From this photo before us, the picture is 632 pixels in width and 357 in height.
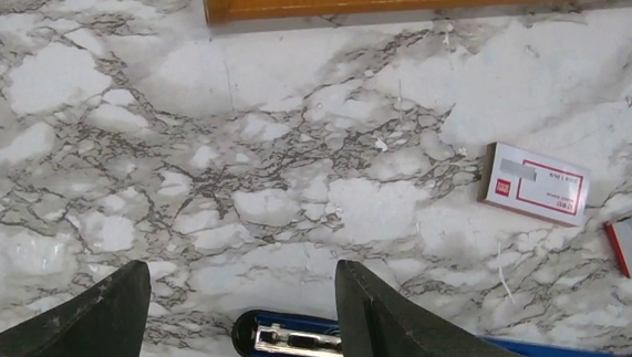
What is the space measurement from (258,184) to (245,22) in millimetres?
102

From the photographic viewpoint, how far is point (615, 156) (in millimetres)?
350

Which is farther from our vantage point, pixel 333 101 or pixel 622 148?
pixel 622 148

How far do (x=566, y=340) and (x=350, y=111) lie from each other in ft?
0.675

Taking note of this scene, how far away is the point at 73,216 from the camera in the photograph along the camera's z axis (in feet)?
0.864

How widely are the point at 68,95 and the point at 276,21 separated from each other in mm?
135

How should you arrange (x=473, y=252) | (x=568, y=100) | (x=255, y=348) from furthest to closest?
(x=568, y=100)
(x=473, y=252)
(x=255, y=348)

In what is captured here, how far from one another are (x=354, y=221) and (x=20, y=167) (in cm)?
20.1

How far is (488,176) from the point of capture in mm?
317

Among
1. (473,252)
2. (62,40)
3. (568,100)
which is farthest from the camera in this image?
(568,100)

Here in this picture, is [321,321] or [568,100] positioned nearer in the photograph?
[321,321]

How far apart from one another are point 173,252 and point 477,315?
0.195 metres

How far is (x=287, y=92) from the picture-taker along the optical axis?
0.994ft

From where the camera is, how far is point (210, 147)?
287mm

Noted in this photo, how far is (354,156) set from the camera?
1.007ft

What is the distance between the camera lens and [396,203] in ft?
1.014

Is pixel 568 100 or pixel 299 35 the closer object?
pixel 299 35

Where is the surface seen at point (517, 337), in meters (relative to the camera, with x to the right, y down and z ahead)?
(0.129, 0.103, 0.314)

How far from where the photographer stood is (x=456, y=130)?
325 mm

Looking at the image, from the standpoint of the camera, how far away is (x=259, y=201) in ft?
0.949

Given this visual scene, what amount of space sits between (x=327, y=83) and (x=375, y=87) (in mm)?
32

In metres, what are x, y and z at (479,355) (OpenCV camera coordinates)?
(0.026, 0.028, 0.076)

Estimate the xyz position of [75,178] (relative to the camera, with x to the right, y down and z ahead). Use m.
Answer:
(-0.140, 0.000, 0.267)
